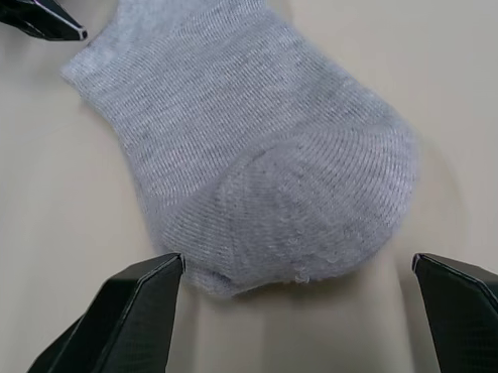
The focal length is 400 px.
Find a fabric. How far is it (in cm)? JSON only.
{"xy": [273, 168], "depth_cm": 9.4}
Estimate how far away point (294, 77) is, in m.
0.146
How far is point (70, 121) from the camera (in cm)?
18.8
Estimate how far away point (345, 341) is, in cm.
10.7
